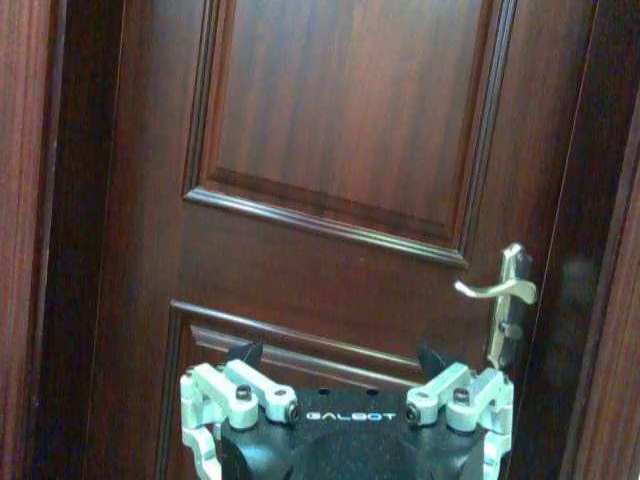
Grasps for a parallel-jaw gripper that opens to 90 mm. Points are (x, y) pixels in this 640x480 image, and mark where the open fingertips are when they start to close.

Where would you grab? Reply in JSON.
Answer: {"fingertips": [[484, 301], [487, 271]]}

